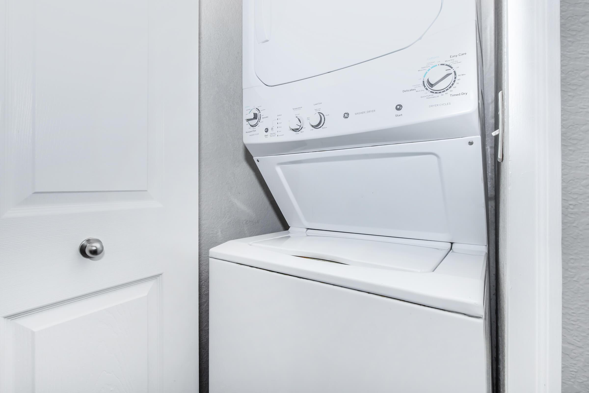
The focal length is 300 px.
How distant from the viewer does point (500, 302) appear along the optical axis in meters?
0.76

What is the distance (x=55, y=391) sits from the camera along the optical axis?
69 centimetres

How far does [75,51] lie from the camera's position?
715 mm

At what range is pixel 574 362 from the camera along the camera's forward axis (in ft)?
0.82

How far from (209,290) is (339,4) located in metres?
0.92

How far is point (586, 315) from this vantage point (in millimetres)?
244

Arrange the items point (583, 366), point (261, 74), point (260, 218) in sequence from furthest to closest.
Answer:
1. point (260, 218)
2. point (261, 74)
3. point (583, 366)

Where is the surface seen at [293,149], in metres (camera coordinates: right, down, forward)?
(0.00, -0.16, 1.00)

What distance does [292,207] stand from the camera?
1.15 meters

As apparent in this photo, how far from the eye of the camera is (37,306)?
0.67m

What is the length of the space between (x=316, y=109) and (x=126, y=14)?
58 cm

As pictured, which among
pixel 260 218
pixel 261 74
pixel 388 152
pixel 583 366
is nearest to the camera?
pixel 583 366

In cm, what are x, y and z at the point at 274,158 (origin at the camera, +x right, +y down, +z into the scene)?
(-7, -13, 107)

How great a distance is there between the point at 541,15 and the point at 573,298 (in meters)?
0.25

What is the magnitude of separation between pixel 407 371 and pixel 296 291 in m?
0.27

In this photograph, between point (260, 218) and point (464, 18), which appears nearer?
point (464, 18)

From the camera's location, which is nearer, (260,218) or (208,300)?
(208,300)

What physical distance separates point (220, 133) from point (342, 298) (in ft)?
2.49

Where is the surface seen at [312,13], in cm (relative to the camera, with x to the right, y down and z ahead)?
(5, -54, 89)

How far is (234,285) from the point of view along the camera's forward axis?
84 centimetres

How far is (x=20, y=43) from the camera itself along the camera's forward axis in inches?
24.9

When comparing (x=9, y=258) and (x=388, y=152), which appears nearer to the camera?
(x=9, y=258)

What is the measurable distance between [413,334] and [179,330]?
738 millimetres
